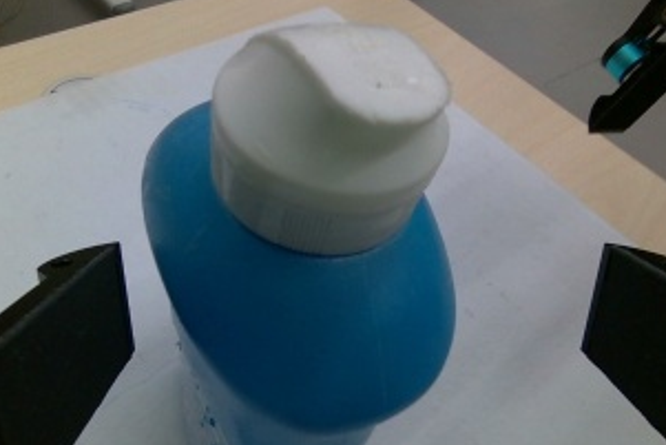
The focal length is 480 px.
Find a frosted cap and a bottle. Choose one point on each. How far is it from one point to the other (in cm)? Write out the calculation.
Frosted cap: pixel (333, 94), depth: about 5.1 cm
Bottle: pixel (299, 246), depth: about 6.6 cm
Gap across the image: about 1.7 cm
Depth gap = 6.6 - 5.1 = 1.5 cm
Distance = sqrt(gap across the image^2 + depth gap^2) = sqrt(1.7^2 + 1.5^2) = 2.3 cm
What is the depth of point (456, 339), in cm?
26.3
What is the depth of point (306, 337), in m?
0.07
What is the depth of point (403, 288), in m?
0.07
